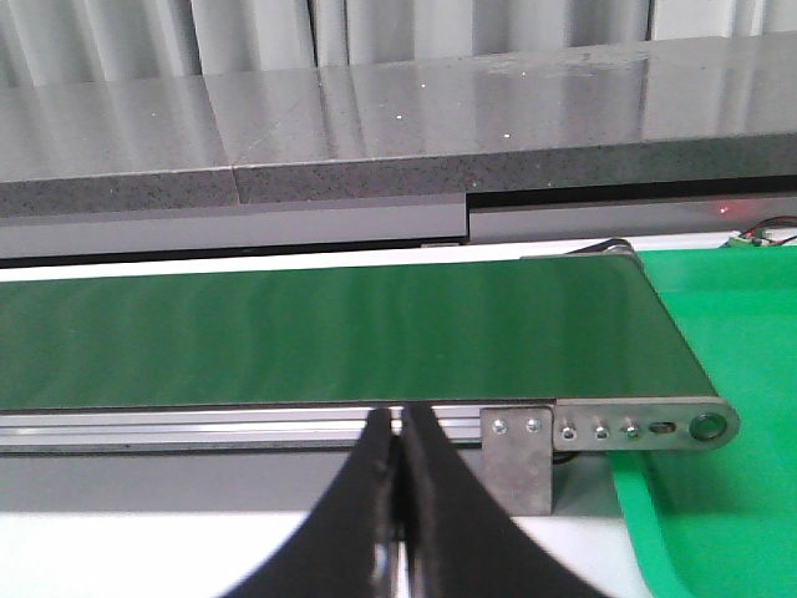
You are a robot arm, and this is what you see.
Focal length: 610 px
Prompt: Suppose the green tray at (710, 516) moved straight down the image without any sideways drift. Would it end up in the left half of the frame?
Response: no

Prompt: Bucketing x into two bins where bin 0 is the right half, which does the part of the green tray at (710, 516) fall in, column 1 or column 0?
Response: column 0

